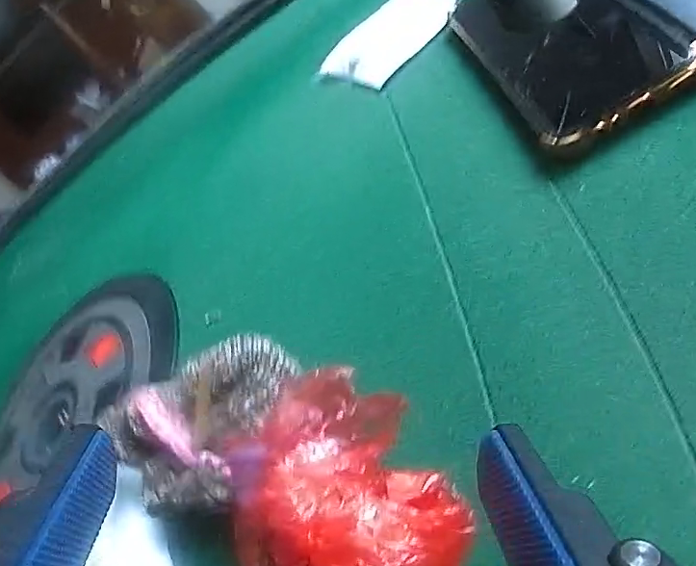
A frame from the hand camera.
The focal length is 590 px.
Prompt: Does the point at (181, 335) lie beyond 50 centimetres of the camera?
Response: no

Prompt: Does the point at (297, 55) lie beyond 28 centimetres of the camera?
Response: yes

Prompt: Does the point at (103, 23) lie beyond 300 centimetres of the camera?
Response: no

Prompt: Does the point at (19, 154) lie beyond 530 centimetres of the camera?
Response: no

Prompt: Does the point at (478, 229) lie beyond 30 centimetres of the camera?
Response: no

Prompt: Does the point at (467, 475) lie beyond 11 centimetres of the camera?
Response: yes

